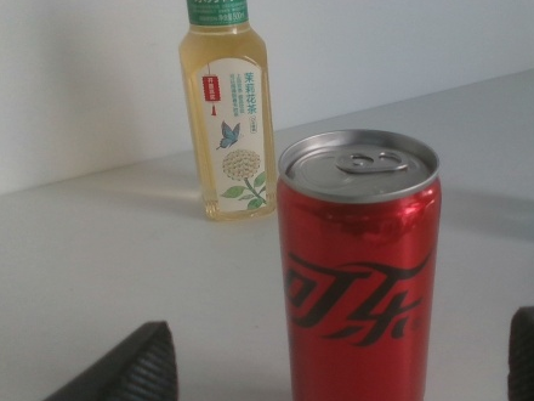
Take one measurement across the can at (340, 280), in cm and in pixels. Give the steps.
Real size ≈ 5.4 cm
Edges: (284, 280), (433, 280)
Apparent size = 433 - 284 = 149 px
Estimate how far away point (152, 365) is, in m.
0.10
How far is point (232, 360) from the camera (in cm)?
31.2
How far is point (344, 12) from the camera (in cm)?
59.8
